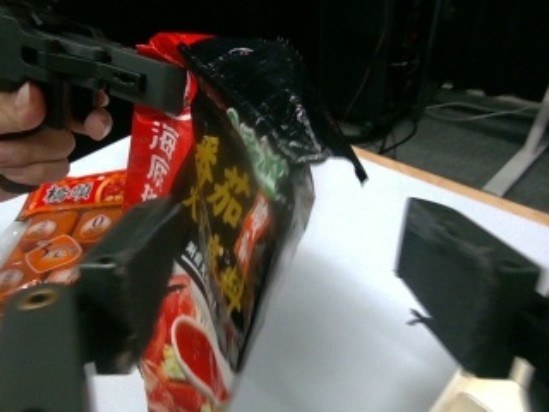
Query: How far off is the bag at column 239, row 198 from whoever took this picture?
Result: 12.1 centimetres.
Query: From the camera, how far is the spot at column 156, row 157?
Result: 19.9 centimetres.
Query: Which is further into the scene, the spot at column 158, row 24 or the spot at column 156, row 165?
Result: The spot at column 158, row 24.
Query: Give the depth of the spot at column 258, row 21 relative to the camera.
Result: 149.7 centimetres.
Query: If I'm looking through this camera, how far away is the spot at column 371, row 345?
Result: 31.1 centimetres.
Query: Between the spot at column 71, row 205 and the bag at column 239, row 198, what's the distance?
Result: 42.9 centimetres.
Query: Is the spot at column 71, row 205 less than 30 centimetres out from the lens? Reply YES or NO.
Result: NO.
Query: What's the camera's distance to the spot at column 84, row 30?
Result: 21.5 centimetres.
